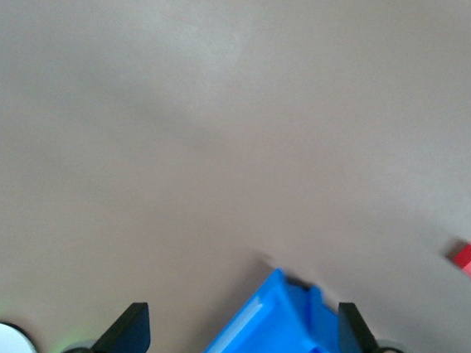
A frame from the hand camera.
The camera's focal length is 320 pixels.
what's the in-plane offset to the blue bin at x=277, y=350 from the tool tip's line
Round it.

3 cm right, 23 cm down.

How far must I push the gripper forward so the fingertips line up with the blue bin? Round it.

38 cm.

